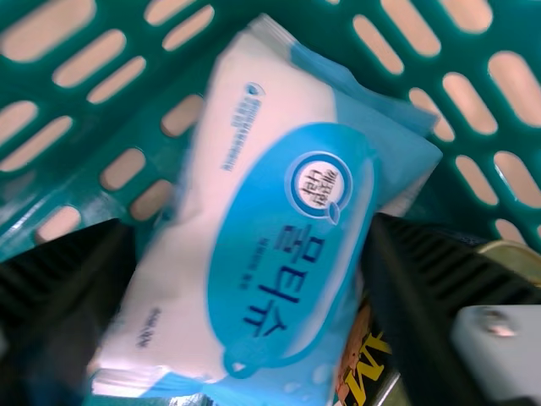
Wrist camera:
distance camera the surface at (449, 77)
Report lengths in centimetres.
10.5 cm.
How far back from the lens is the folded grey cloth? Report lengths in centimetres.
I'd need a view that shows the folded grey cloth, and this one doesn't.
